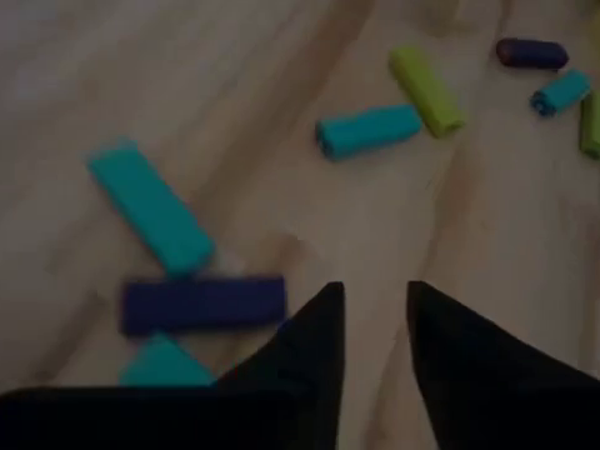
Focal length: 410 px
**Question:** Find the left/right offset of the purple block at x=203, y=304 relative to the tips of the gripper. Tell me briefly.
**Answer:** Measured left/right from the fingertips, the purple block at x=203, y=304 sits 7.4 centimeters to the left.

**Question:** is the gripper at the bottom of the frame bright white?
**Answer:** No, the gripper is black.

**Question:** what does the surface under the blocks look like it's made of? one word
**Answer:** wood

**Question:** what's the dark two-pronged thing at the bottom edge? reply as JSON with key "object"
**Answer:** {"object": "gripper"}

